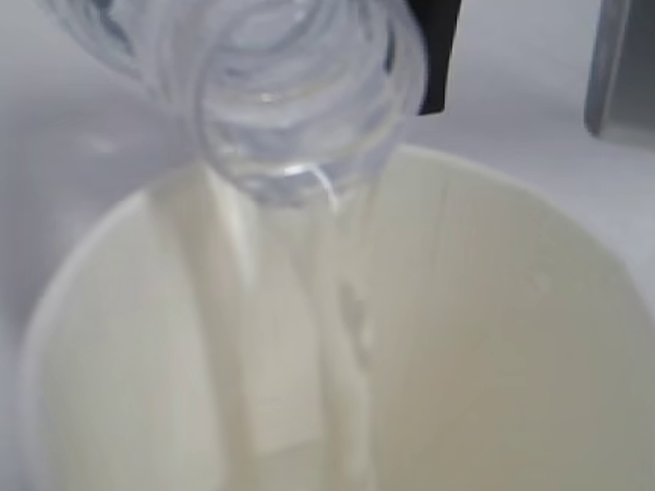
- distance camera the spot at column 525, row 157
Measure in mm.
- 303 mm.
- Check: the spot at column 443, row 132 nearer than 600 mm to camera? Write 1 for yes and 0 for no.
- 1
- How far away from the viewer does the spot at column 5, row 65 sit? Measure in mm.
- 329 mm.
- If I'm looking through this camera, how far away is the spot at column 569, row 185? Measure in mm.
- 292 mm.
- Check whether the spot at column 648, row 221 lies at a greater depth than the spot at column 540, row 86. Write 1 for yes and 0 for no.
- 0
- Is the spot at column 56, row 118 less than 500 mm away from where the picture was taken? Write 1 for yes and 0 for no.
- 1
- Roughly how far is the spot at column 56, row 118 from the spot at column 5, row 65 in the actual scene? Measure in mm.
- 49 mm.
